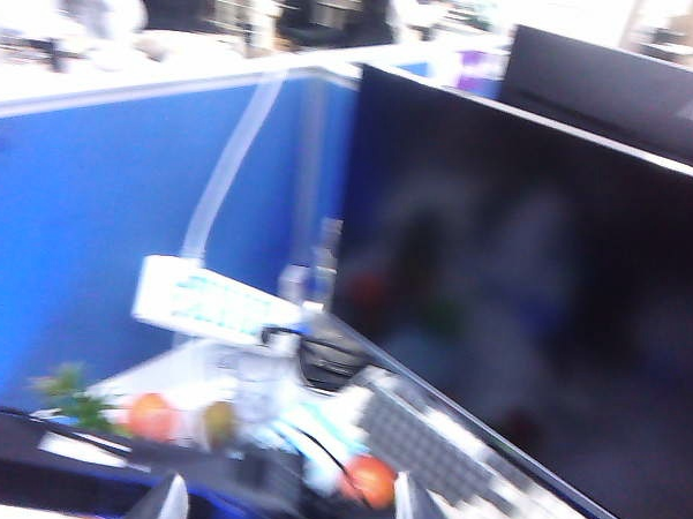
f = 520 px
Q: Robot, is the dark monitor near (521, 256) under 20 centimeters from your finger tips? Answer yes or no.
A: no
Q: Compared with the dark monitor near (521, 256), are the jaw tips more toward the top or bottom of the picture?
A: bottom
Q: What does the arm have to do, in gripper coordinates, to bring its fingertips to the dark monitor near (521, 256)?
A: 17.2 centimeters right / 16.5 centimeters down / 37.7 centimeters forward
